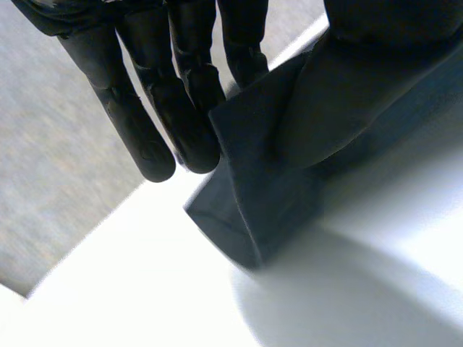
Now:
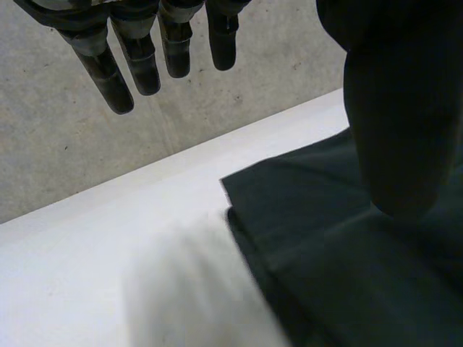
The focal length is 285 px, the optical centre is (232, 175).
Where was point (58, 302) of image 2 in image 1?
[179, 259]
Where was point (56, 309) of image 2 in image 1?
[181, 264]
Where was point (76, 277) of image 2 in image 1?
[183, 238]
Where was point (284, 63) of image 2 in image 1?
out of view
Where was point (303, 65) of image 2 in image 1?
out of view
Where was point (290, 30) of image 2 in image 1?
out of view
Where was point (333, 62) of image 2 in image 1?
out of view
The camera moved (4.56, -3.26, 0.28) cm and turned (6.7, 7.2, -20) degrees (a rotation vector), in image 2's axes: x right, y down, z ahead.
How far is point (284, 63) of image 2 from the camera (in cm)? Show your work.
Match in image 1: out of view, so can't triangulate
Depth: about 78.5 cm
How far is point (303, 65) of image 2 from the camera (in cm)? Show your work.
Match in image 1: out of view, so can't triangulate
Depth: about 81.5 cm
